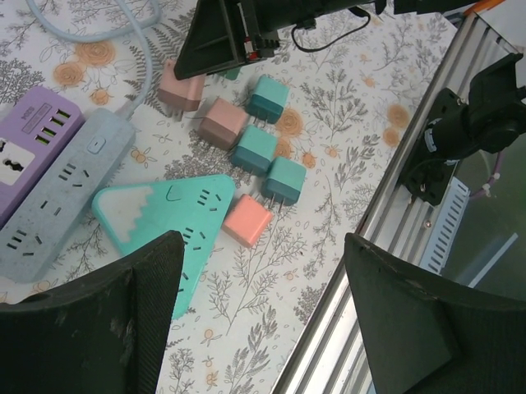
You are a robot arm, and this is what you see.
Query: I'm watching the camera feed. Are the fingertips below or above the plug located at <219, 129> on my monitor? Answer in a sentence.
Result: The fingertips appear below the plug located at <219, 129> in the photo.
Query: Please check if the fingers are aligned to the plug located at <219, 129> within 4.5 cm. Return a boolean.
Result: False
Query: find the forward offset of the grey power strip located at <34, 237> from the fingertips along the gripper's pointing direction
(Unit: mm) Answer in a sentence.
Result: Projected onto the approach axis, the distance from the fingertips to the grey power strip located at <34, 237> comes to 67 mm.
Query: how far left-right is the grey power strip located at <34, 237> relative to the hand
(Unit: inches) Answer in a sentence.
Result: Laterally, the grey power strip located at <34, 237> lies away from the gripper tips by 7.8 in to the left.
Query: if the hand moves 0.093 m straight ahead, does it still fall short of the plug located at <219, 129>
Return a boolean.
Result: True
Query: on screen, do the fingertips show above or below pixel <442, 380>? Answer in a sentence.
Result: In the image, the fingertips are above pixel <442, 380>.
